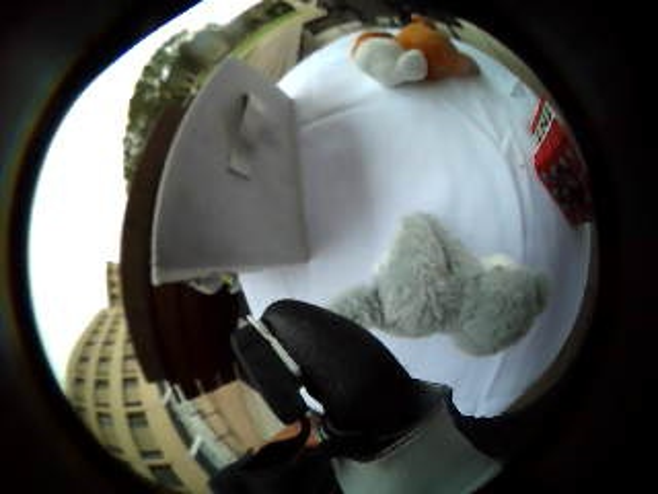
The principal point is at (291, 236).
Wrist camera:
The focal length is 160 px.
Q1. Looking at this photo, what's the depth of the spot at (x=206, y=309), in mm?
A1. 832 millimetres

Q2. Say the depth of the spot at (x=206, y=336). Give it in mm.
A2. 798 millimetres

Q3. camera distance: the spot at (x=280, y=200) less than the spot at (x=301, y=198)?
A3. Yes

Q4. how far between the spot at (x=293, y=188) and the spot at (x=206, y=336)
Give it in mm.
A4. 1050 millimetres

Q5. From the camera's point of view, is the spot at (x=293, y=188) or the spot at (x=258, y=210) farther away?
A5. The spot at (x=293, y=188)

